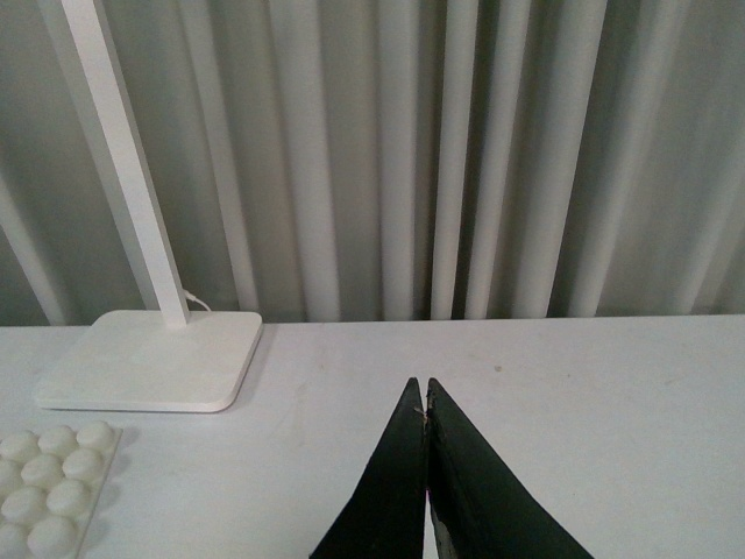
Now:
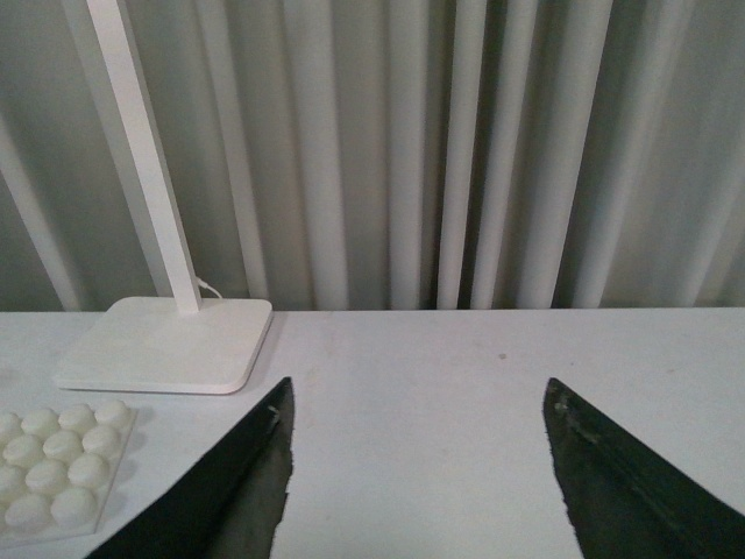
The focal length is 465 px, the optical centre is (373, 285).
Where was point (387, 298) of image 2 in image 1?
[379, 306]
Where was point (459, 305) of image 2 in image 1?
[453, 312]
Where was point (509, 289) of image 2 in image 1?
[504, 295]
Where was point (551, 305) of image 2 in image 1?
[547, 313]
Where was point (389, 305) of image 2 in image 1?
[382, 313]
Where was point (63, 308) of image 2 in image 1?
[47, 319]
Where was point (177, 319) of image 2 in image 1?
[164, 334]
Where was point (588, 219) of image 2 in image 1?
[584, 226]
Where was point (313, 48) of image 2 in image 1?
[301, 52]
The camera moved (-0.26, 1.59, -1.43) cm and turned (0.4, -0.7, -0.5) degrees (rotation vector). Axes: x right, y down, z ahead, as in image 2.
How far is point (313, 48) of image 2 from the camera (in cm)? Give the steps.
Match in image 1: (301, 52)
Lens distortion: small
Corrected for the turn = (301, 52) rotated by (-0.4, 0.7, 0.5) degrees = (309, 56)
Shift in y = 56 - 48 = 8 px, too small to triangulate
Estimated depth ≈ 48.1 cm
